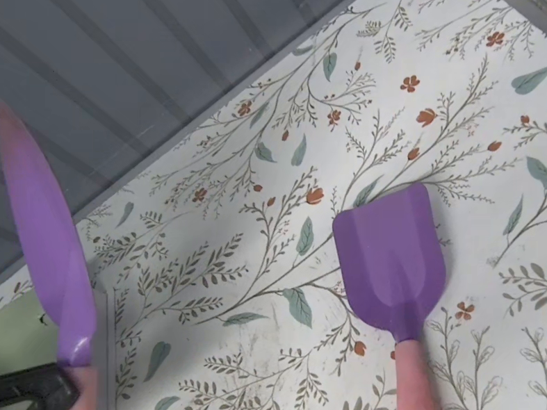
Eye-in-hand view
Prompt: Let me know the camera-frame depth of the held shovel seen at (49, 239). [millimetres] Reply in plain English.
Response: About 237 millimeters.

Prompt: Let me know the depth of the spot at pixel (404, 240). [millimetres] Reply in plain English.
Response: About 299 millimeters.

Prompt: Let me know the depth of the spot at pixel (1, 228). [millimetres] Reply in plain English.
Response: About 618 millimeters.

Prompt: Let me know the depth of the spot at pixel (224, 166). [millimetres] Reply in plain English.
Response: About 478 millimeters.

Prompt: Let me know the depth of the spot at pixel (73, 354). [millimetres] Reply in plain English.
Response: About 233 millimeters.

